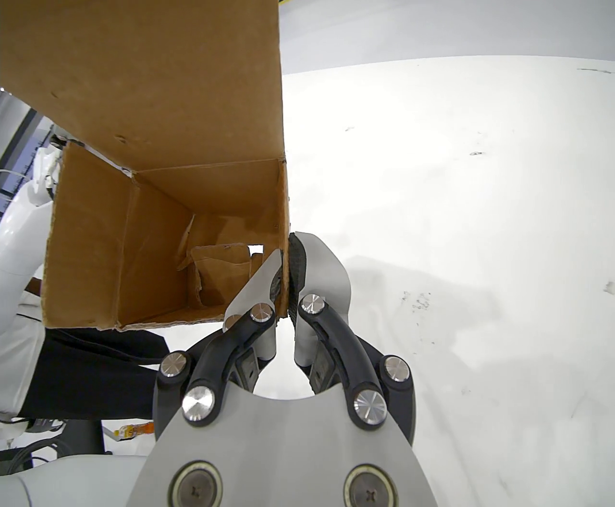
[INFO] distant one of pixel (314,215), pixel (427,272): Pixel (314,215)
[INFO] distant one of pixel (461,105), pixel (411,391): Pixel (461,105)
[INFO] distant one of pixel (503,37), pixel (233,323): Pixel (503,37)
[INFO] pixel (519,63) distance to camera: 23.9 centimeters
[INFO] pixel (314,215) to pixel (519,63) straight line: 30.0 centimeters
